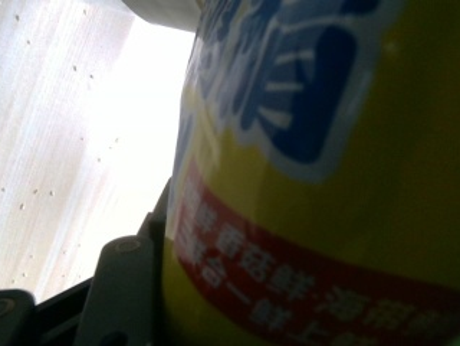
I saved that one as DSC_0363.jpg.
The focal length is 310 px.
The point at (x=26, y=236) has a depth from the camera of 204 mm.
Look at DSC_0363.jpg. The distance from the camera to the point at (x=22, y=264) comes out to 208 mm.
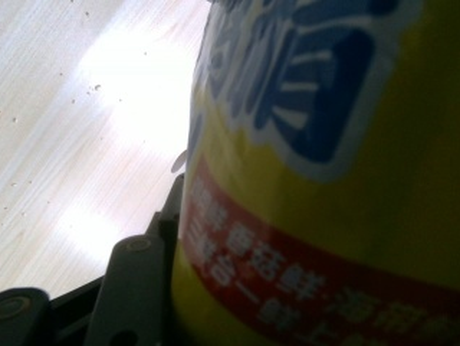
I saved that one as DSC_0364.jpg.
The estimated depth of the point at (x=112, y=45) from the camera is 242 mm.
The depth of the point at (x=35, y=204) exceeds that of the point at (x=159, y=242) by 197 mm.
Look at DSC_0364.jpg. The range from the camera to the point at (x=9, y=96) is 190 mm.
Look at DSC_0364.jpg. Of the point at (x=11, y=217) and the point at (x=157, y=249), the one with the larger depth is the point at (x=11, y=217).
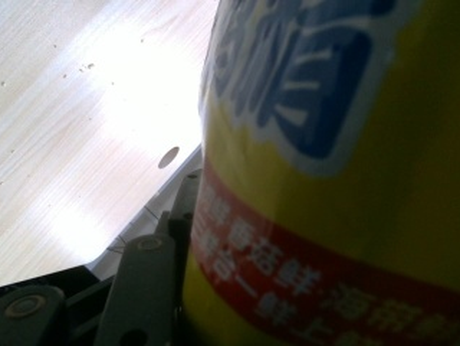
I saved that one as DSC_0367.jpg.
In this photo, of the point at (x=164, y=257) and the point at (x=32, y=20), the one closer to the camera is the point at (x=164, y=257).
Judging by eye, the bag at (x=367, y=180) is 52 mm from the camera.
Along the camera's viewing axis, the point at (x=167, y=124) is 484 mm out.
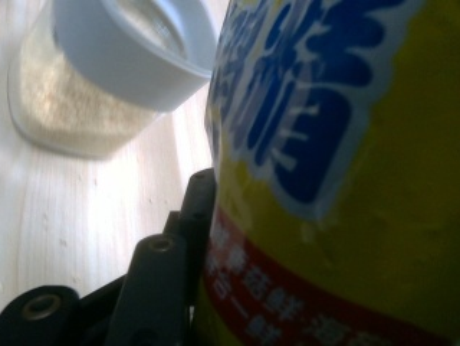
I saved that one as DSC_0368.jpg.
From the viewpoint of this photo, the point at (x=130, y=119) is 183 mm away.
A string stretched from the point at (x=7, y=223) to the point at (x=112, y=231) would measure 58 mm.
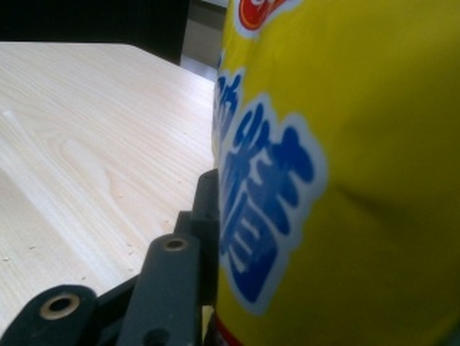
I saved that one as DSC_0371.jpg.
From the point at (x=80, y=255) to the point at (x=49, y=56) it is 475 mm.
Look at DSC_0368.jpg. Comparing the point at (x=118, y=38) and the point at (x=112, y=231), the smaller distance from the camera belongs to the point at (x=118, y=38).
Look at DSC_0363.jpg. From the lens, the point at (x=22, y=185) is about 187 mm away.
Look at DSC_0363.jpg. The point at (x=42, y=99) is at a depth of 181 mm.
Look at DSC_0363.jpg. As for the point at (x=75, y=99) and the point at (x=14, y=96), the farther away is the point at (x=75, y=99).
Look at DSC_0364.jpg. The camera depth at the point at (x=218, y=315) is 61 mm.
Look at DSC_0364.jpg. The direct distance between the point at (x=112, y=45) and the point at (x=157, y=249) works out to 213 mm.
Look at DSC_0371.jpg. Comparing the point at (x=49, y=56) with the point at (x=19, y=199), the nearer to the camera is the point at (x=19, y=199).
